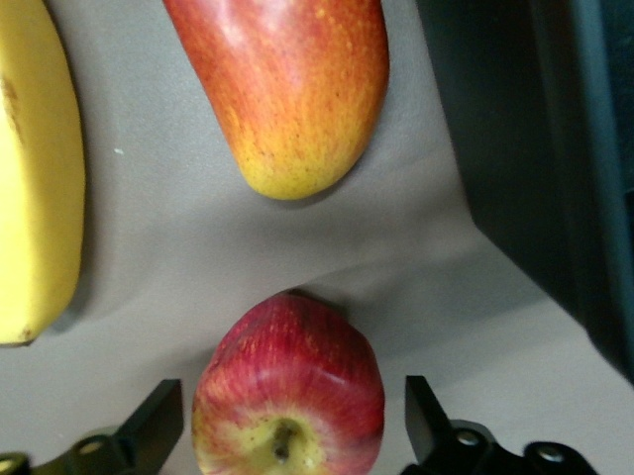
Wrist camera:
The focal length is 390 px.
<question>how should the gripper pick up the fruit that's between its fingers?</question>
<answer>close gently on both sides and squeeze just enough to lift it, so the skin doesn't bruise.</answer>
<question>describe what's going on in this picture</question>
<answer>a red apple sits between the two black gripper fingers at the bottom, on a plain grey surface. a red and yellow fruit that looks like a mango is above it, and part of a yellow banana shows on the left. a dark object with straight edges fills the right side.</answer>
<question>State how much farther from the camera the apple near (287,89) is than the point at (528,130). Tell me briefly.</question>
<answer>I'd say 0.021 m.</answer>
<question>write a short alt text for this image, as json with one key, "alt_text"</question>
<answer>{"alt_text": "a banana, a red and yellow fruit and a red apple on a grey surface, with black gripper fingers at the bottom"}</answer>
